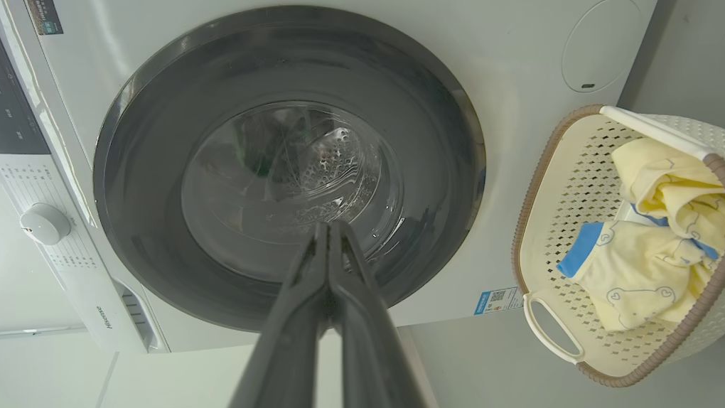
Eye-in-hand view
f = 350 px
Prompt: Estimate the distance that separates the door @ x=163, y=116 and pixel x=568, y=286. Answer in millimeters. Return JSON.
Response: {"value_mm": 582}

Prompt: Estimate the distance that separates pixel x=113, y=340 and pixel x=114, y=152. Answer in millimeters. Return JSON.
Response: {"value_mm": 349}

Prompt: Estimate the distance that separates pixel x=598, y=96 and pixel x=45, y=230. Answer in millimeters. Return JSON.
Response: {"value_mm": 762}

Prompt: Estimate the distance that separates pixel x=98, y=190 and pixel x=245, y=239. Answer in millimeters. Return JSON.
Response: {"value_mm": 210}

